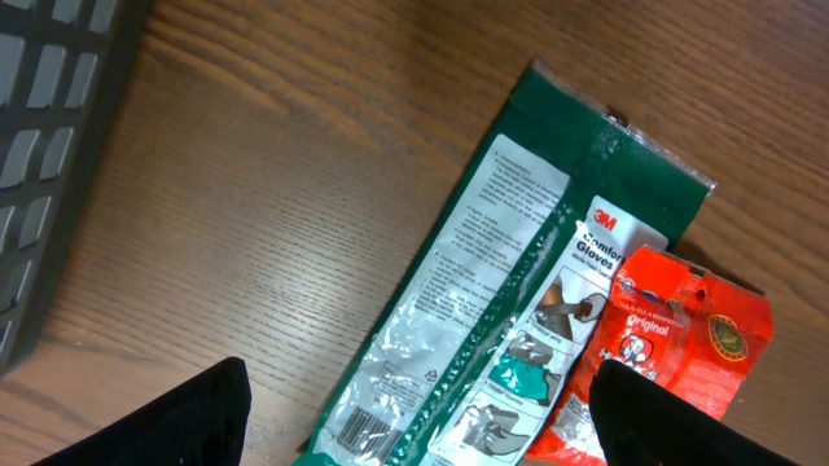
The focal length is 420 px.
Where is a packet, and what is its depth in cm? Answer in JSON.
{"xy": [571, 194], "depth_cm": 25.0}
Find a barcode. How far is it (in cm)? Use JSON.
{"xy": [367, 438], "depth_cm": 27.9}
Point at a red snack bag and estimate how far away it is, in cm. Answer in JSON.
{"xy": [687, 328], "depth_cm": 25.0}
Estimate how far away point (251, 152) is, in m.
0.249
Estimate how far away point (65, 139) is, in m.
0.195
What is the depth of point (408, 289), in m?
0.261
